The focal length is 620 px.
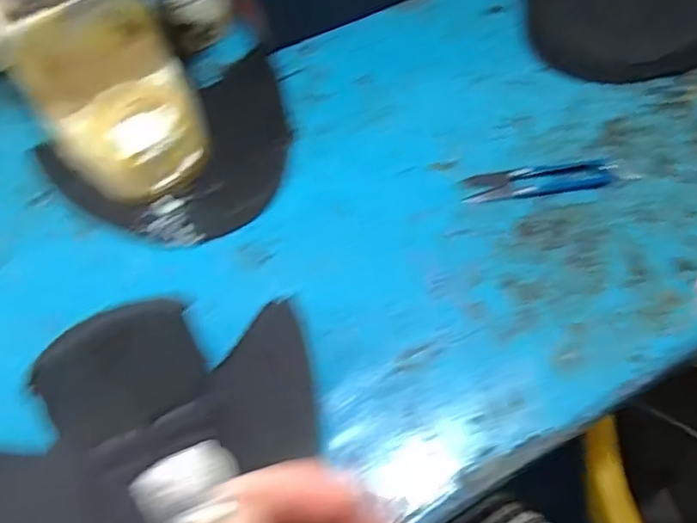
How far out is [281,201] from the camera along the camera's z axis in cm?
45.6

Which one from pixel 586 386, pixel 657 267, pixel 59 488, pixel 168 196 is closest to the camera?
pixel 59 488

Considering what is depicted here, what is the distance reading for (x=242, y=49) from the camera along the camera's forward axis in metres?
0.53

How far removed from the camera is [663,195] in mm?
431

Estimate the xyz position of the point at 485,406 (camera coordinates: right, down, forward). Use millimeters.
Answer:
(82, 87, 370)

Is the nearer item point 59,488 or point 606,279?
point 59,488

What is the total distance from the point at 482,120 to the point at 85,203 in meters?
0.31

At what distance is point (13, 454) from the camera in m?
0.33

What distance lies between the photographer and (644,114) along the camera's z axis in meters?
0.47

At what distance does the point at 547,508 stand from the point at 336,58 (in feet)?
1.48

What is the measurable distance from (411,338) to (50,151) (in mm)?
321

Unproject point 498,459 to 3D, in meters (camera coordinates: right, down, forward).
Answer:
(0.086, 0.113, 0.354)

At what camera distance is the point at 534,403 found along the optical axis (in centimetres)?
36.8

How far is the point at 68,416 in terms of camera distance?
33.9 cm

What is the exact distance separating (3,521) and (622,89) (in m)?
0.50

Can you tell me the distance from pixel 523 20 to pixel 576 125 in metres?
0.12

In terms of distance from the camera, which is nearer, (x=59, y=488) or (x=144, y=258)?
(x=59, y=488)

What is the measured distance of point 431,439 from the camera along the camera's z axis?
0.36m

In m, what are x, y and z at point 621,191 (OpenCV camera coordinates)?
(0.192, -0.049, 0.435)

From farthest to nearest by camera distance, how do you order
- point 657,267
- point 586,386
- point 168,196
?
point 168,196 > point 657,267 > point 586,386

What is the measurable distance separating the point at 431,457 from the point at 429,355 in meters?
0.06

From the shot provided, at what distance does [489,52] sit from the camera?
51.6cm
